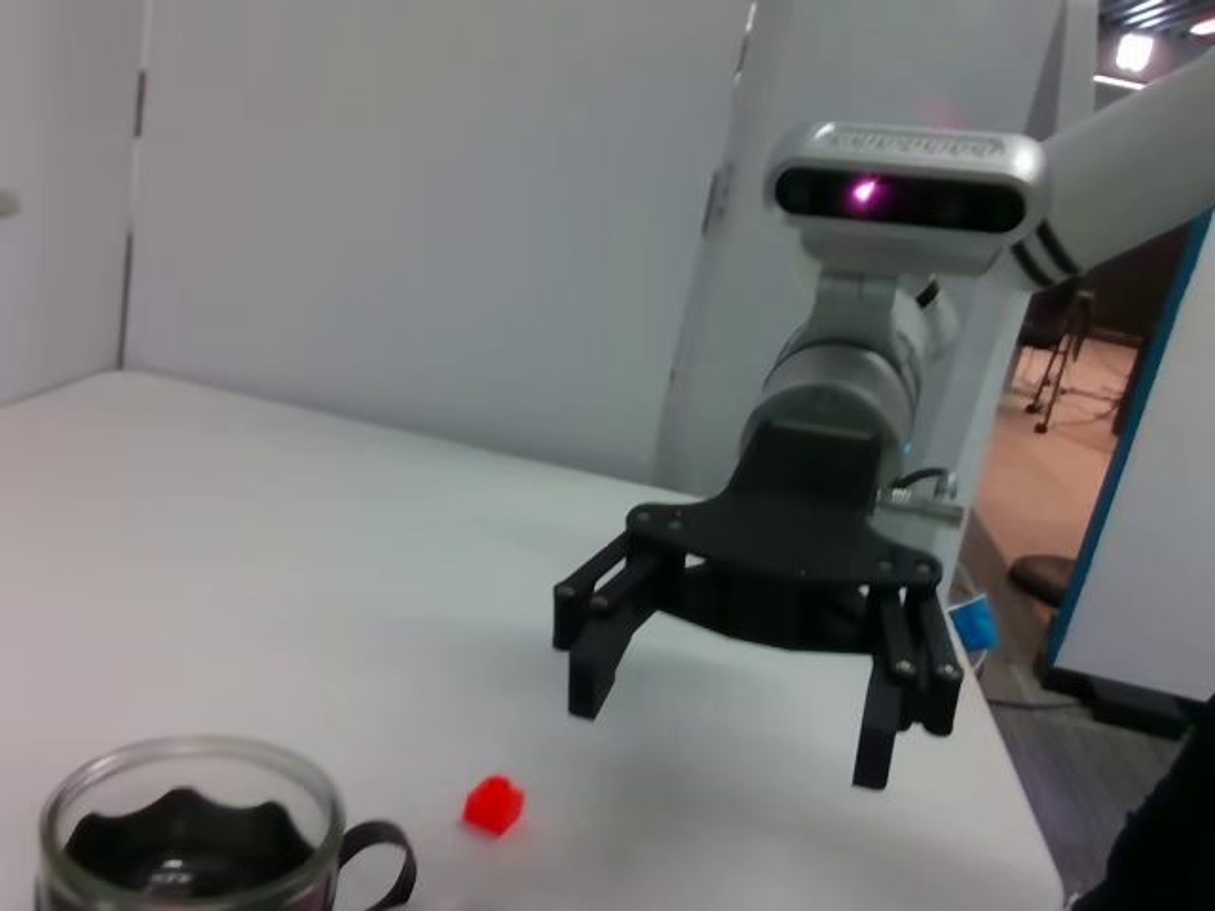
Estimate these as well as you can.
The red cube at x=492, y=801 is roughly 1.9 cm across.
